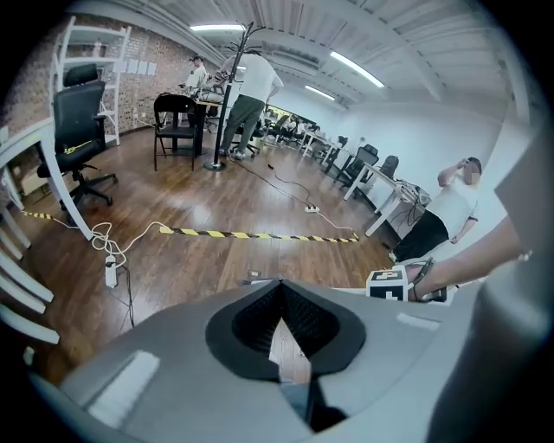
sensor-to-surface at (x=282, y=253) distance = 0.93 meters.
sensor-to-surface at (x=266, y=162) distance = 2.26 meters.
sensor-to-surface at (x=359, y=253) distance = 1.24 meters.
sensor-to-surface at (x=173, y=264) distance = 0.60 meters.
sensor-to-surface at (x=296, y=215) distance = 1.33 meters.
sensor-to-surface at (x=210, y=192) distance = 1.15 meters.
